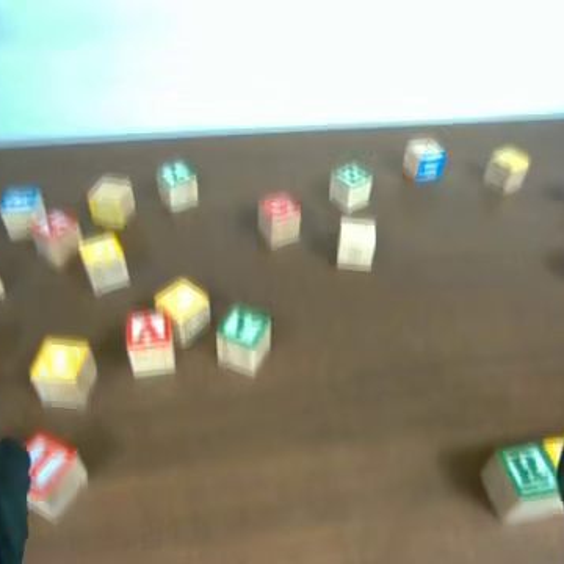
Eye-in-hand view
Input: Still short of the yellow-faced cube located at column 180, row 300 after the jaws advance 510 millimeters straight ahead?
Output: No
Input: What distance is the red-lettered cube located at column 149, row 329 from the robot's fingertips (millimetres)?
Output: The red-lettered cube located at column 149, row 329 is 275 millimeters away.
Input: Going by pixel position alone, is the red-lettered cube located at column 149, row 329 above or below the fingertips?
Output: In the picture, the red-lettered cube located at column 149, row 329 is above the fingertips.
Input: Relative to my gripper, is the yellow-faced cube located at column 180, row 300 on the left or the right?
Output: Easy: left.
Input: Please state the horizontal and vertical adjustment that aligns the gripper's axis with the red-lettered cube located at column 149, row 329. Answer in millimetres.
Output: The sideways and vertical offset from the gripper's axis to the red-lettered cube located at column 149, row 329 is 90 millimeters left and 114 millimeters down.
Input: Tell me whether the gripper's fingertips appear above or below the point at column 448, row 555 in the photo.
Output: In the photo, the gripper's fingertips are above the point at column 448, row 555.
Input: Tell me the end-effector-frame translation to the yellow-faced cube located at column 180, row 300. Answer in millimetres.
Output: Move the gripper 73 millimeters left, 106 millimeters down and 264 millimeters forward.
